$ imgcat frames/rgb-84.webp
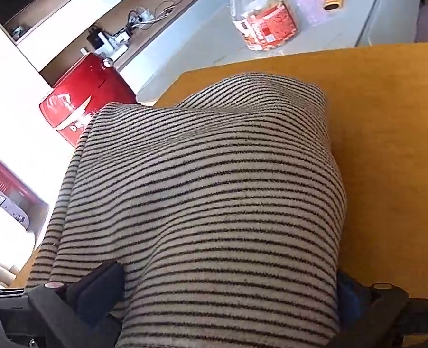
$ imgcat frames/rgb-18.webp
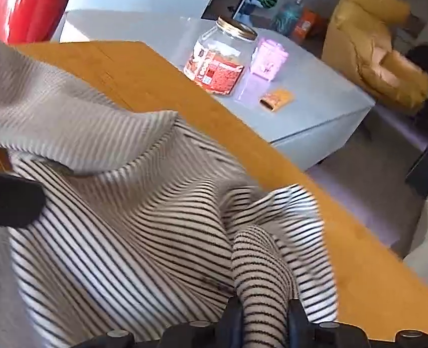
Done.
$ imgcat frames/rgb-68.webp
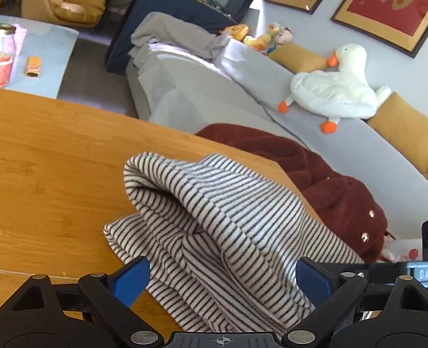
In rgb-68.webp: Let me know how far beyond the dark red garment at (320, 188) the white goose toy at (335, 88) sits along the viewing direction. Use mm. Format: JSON {"answer_mm": 591}
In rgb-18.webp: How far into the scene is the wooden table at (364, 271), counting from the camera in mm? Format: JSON {"answer_mm": 283}
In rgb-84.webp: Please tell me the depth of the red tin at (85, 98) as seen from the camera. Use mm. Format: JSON {"answer_mm": 883}
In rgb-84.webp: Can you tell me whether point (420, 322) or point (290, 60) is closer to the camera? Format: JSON {"answer": "point (420, 322)"}
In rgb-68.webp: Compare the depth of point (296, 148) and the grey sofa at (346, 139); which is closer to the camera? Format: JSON {"answer": "point (296, 148)"}
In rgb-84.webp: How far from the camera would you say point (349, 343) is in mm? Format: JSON {"answer_mm": 63}
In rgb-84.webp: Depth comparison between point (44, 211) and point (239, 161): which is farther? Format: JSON {"answer": "point (44, 211)"}
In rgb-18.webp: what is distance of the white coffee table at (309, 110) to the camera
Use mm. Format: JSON {"answer_mm": 916}
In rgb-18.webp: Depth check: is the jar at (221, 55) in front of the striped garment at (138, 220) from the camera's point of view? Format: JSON {"answer": false}
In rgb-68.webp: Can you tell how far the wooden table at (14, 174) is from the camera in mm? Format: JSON {"answer_mm": 180}
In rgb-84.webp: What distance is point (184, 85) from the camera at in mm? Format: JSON {"answer_mm": 423}
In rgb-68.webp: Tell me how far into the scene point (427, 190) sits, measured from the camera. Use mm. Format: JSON {"answer_mm": 758}
